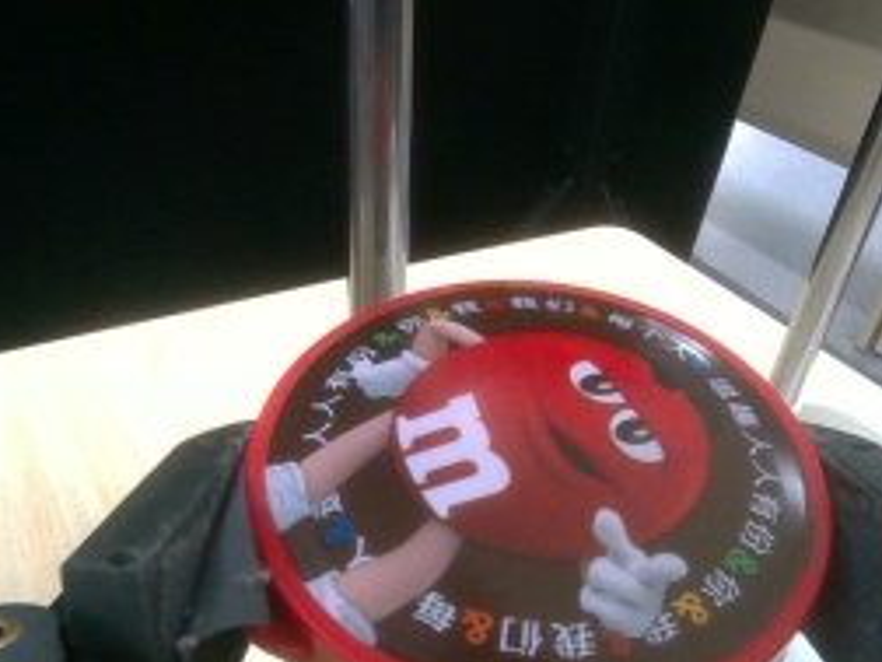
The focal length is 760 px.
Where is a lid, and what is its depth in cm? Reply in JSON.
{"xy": [533, 471], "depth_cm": 7.9}
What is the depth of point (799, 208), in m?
2.004
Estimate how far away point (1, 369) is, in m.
0.379
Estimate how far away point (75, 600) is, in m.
0.065
